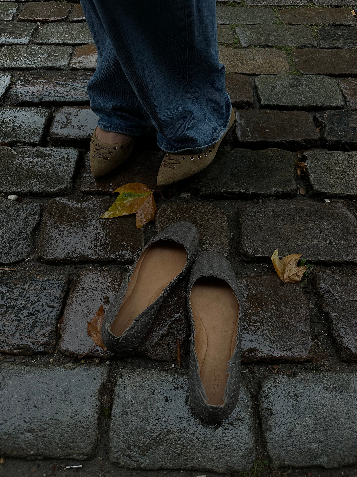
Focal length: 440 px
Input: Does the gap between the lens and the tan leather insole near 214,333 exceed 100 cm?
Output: No
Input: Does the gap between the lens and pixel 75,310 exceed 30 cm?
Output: Yes
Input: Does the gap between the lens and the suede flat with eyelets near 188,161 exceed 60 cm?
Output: Yes
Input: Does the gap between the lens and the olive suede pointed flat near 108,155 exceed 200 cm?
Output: No
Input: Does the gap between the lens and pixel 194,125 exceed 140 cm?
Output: No
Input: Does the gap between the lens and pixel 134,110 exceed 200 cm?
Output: No
